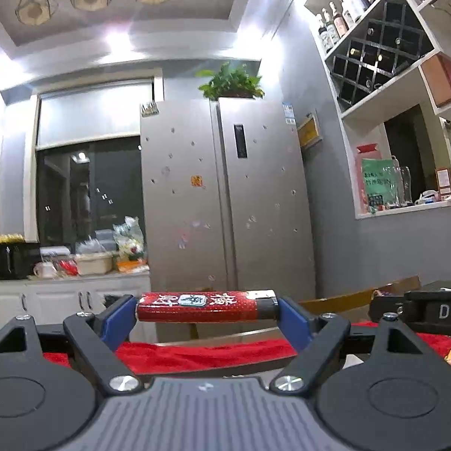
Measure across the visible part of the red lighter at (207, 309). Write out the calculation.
Real size ~ 1.7 cm
Opposite edges: (207, 291), (208, 323)
Apparent size = sqrt((208 - 207)**2 + (323 - 291)**2) = 32 px
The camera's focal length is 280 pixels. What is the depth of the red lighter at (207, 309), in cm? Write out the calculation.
Distance from the camera = focal length * real size / apparent size = 280 * 1.7 / 32 = 14.9 cm
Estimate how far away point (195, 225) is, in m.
1.43
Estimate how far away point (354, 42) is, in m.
0.94
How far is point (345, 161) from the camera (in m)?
1.25
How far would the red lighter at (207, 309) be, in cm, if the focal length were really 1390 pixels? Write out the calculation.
Distance from the camera = focal length * real size / apparent size = 1390 * 1.7 / 32 = 73.8 cm
